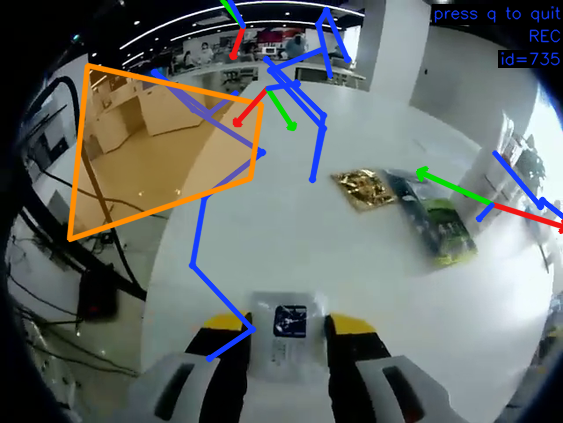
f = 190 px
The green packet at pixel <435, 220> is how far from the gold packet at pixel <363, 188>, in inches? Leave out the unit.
4
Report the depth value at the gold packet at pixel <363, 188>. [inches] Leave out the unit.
8
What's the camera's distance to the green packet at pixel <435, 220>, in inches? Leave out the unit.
8
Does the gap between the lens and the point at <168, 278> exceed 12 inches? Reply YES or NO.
NO
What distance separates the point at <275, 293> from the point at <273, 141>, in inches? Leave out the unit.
9
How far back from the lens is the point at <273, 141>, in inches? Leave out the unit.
11
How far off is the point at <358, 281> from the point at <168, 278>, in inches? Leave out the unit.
7
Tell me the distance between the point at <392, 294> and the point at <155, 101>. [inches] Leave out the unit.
107
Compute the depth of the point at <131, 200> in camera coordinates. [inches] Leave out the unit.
47
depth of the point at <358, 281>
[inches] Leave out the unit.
6
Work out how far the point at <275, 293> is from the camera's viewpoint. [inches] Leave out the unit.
5
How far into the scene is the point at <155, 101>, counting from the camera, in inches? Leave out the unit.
56
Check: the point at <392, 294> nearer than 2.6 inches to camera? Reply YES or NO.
NO
